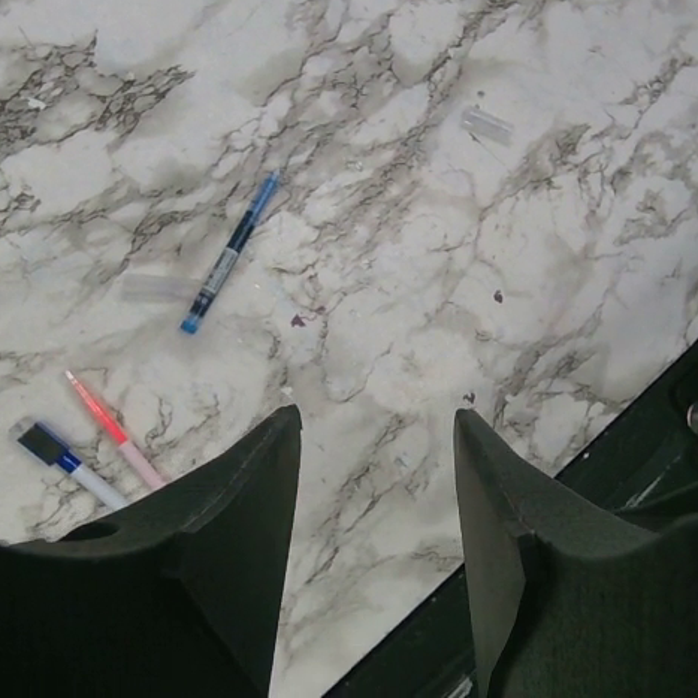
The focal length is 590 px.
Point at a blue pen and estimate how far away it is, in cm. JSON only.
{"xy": [221, 271], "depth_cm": 36.2}
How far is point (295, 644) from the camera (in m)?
0.38
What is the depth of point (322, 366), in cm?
39.1
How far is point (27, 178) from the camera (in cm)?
33.4
